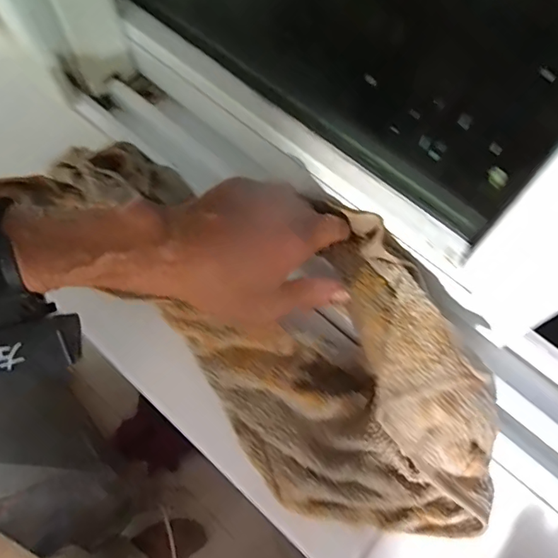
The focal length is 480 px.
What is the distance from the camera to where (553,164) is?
0.641 feet

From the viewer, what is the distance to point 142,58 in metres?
0.403

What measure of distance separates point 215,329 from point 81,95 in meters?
0.235

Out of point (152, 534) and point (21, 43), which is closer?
point (21, 43)

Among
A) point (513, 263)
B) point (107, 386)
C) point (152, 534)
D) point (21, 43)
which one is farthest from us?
point (107, 386)

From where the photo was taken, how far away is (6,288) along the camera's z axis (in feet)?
0.864

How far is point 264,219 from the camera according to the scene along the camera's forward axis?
297mm

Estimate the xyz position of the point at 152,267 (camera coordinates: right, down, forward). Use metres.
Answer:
(-0.069, -0.007, 0.272)

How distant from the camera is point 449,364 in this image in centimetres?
28.3

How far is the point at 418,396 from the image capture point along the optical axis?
10.98 inches

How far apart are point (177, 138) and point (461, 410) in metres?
0.342

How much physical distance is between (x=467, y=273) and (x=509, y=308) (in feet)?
0.108

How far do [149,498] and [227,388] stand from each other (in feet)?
3.136

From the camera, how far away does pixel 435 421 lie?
282 mm

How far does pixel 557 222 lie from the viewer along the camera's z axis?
0.721 ft

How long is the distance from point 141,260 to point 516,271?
8.22 inches

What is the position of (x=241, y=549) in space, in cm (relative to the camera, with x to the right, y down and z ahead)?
(-8.4, 62.2, 115.0)

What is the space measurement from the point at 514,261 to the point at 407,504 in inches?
6.39

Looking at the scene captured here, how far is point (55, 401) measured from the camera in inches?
33.38

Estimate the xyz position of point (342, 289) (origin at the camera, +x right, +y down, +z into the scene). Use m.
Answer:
(0.040, 0.007, 0.303)

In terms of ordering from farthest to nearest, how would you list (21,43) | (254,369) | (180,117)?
(180,117), (21,43), (254,369)

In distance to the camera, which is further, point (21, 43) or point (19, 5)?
point (21, 43)

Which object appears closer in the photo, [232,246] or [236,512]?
[232,246]
